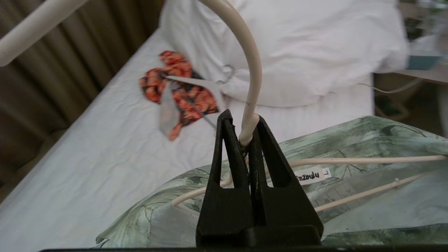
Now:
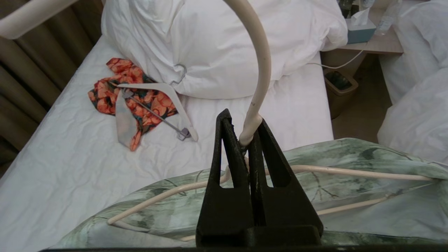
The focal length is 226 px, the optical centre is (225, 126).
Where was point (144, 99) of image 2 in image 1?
[189, 93]
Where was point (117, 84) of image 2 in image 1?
[166, 76]
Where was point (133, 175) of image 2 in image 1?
[168, 164]
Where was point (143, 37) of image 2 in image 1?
[198, 35]
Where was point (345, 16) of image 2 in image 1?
[409, 40]
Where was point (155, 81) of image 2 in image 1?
[202, 78]
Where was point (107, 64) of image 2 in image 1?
[160, 55]
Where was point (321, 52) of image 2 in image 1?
[375, 74]
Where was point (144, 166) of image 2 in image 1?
[180, 157]
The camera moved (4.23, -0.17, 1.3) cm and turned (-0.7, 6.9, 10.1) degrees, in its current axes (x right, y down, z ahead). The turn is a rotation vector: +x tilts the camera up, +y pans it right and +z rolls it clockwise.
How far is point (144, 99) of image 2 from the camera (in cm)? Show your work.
In image 1: (189, 93)
Lens distortion: small
Without the rotation = (189, 93) rotated by (0.7, -6.9, -10.1) degrees = (155, 99)
Disparity in x = 155 - 144 = 11 px
Pixels from centre = 155 - 225 = -70 px
Depth = (focal length × move right - pixels from centre × move ahead) / disparity = (226 × 4.23 - (-70) × 1.3) / 11 = (955.98 - (-91)) / 11 = 1046.98 / 11 = 95.2 cm
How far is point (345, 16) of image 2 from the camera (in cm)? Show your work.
In image 1: (409, 40)
Lens distortion: small
Without the rotation = (409, 40) rotated by (0.7, -6.9, -10.1) degrees = (352, 17)
Disparity in x = 352 - 345 = 7 px, too small to triangulate
Depth ≈ 134.9 cm
